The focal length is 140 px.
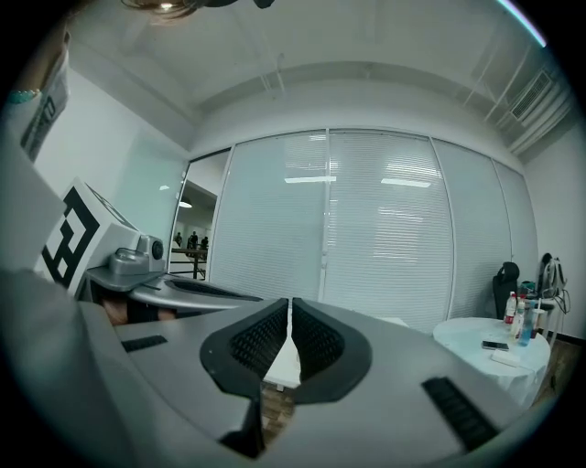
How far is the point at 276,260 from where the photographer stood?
3.677 ft

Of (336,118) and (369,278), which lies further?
(336,118)

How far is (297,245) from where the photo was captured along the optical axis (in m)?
1.098

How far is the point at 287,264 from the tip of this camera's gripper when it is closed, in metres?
1.008

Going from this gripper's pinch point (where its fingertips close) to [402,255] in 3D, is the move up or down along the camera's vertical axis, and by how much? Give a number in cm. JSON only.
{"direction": "down", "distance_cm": 13.1}

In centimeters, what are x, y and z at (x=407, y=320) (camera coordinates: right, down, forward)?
(87.3, 68.5, 76.8)

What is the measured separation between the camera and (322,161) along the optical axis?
1.162 meters

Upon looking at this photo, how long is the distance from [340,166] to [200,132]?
236.3 centimetres

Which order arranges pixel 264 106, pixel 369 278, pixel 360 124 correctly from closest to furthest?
pixel 369 278 → pixel 360 124 → pixel 264 106

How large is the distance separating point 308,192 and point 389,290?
1.009 meters

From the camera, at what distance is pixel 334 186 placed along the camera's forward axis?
1.104m

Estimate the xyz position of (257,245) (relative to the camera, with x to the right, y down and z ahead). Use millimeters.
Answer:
(-313, 126, 1185)

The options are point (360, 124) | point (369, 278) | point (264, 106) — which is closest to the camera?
point (369, 278)

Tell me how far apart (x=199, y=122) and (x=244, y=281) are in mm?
2736

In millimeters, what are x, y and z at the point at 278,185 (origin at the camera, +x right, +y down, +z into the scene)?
(-135, -422, 1229)

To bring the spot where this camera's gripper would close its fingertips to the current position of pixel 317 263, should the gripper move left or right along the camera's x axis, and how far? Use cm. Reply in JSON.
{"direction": "right", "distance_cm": 18.7}

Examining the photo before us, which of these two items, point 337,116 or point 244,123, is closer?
point 337,116

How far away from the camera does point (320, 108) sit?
4.153ft

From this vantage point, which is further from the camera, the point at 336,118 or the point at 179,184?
the point at 179,184

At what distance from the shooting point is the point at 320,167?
115.6 centimetres

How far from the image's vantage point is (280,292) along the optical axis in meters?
1.068

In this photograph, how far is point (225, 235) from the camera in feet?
4.232

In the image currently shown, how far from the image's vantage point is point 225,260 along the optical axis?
124.4 centimetres

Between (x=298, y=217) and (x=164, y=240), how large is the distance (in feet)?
6.266

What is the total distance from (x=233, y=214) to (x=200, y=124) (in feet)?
6.860

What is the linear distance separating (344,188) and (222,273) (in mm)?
1366

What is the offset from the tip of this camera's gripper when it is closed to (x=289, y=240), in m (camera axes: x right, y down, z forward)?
(-0.024, 0.027, 1.013)
